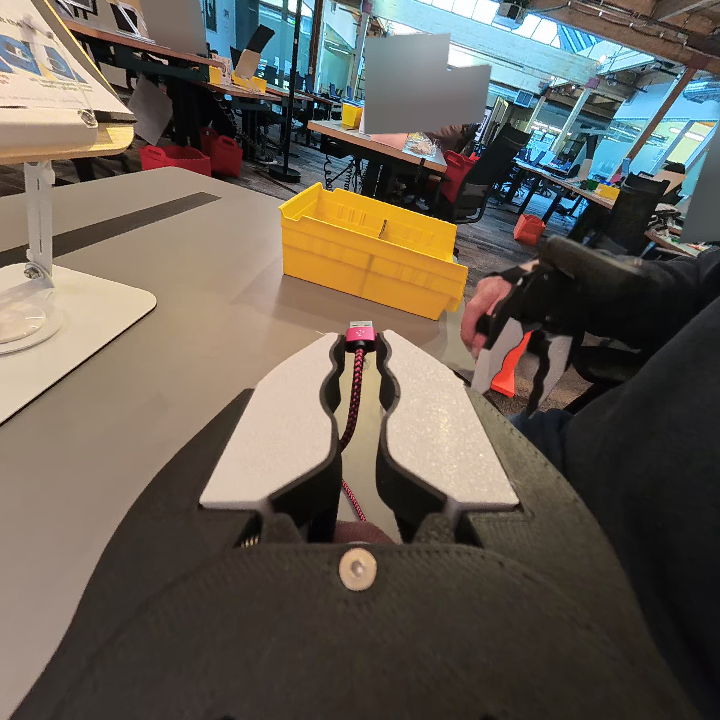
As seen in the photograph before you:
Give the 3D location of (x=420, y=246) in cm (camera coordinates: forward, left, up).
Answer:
(60.9, -12.1, 22.8)

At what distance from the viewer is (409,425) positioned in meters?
0.081

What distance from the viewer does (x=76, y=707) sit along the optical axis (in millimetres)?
37

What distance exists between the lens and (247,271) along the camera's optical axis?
473mm

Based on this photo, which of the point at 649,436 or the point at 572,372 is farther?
the point at 572,372

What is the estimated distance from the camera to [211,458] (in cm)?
7.2

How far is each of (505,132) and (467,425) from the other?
264.5 centimetres

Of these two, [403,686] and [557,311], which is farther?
[557,311]

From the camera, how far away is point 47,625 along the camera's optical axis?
160 mm

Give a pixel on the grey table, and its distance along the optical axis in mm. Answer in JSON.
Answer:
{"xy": [195, 311], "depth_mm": 373}

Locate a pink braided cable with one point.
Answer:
(356, 374)

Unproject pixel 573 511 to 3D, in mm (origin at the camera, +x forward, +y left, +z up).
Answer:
(61, -43, -31)

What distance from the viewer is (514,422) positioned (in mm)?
420

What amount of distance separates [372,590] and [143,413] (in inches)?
11.19

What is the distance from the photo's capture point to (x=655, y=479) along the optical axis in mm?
222

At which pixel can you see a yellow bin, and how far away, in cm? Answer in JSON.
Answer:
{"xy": [370, 249], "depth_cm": 43.5}

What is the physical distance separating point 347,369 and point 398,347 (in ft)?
0.821

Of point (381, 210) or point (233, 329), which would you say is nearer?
point (233, 329)

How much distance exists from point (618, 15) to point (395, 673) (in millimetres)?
8278

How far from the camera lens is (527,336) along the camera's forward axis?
145.1cm
